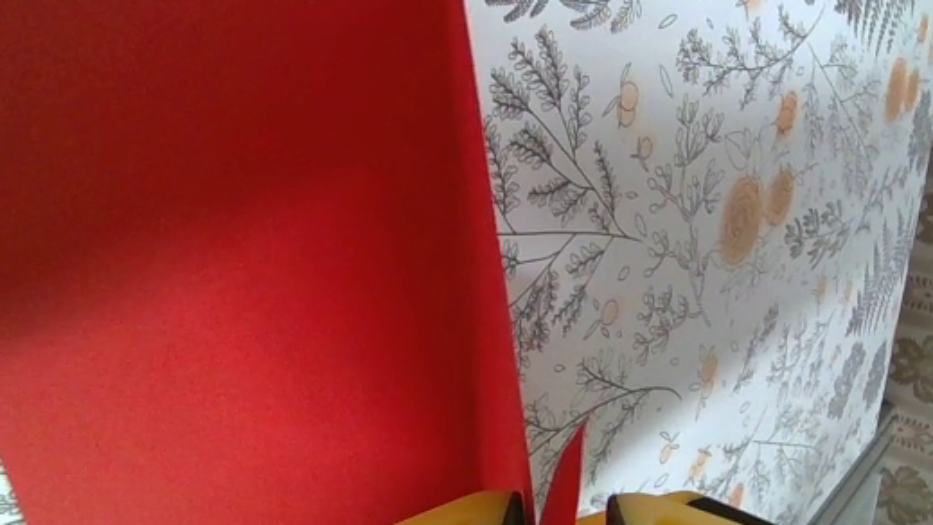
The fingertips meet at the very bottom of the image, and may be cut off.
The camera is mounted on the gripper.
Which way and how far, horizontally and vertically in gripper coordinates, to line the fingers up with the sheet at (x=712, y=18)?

Move 5.3 centimeters right and 4.3 centimeters up.

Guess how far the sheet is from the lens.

About 24.3 centimeters from the camera.

